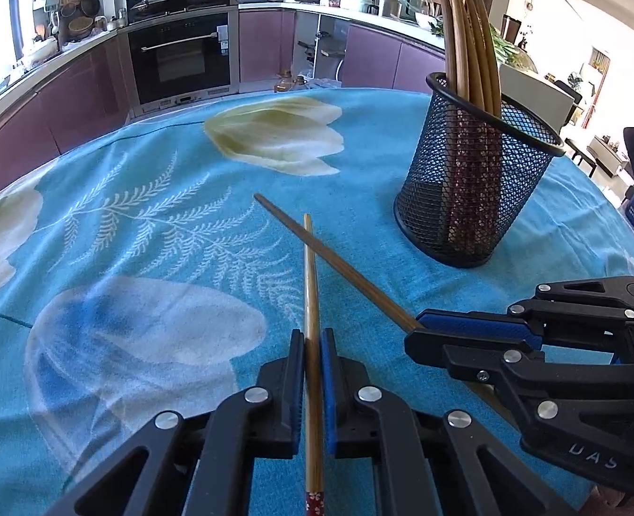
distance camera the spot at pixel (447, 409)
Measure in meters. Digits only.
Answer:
0.115
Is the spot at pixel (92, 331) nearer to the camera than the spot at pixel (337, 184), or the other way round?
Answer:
spot at pixel (92, 331)
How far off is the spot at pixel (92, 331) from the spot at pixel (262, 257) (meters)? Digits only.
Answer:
0.107
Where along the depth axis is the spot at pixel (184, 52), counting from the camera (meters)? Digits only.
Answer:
1.588
